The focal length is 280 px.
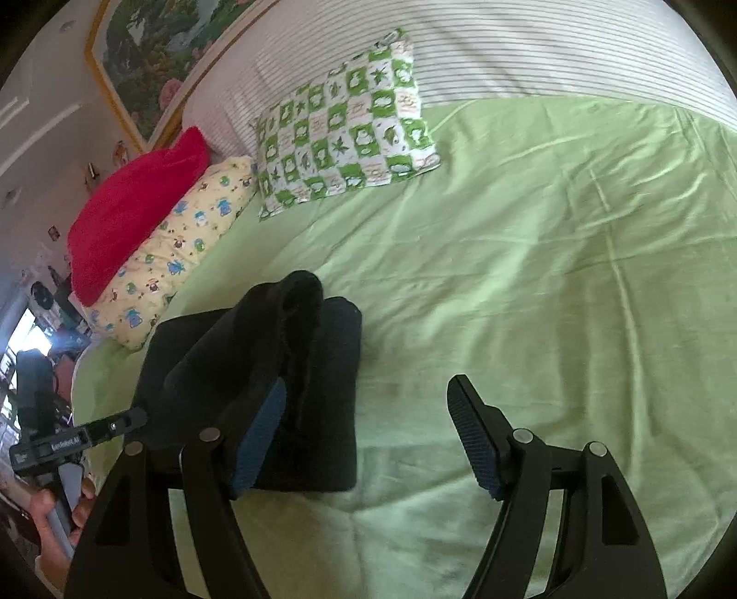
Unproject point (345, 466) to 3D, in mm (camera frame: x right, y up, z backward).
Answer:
(-10, -83, -127)

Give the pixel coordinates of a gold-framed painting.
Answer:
(152, 51)

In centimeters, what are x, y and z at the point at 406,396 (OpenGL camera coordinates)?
(2.4, -5.5, -16.1)

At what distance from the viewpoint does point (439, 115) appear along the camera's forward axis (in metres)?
0.323

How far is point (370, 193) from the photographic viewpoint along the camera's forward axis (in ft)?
1.163

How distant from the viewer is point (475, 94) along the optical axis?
0.299 metres

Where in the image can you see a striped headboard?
(530, 51)

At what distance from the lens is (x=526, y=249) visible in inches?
7.80

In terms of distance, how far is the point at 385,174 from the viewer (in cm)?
35.3

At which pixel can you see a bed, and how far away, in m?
(530, 258), 0.192 m

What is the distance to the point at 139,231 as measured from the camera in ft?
1.409

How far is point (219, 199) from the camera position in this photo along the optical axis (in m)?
0.514

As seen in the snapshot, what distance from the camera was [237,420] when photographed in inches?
3.03

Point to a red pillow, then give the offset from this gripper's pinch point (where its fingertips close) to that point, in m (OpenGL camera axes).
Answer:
(134, 208), offset (-0.477, 0.234, -0.283)

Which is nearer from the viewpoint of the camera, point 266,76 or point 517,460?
point 517,460

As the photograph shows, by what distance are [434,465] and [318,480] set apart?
0.060m

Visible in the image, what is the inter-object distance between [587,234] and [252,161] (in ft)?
2.056

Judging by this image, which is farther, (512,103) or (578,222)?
(512,103)

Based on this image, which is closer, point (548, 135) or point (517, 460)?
point (517, 460)

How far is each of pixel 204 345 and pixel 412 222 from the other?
221mm

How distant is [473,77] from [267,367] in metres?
0.427

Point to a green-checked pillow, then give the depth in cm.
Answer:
(346, 129), 33.3 cm
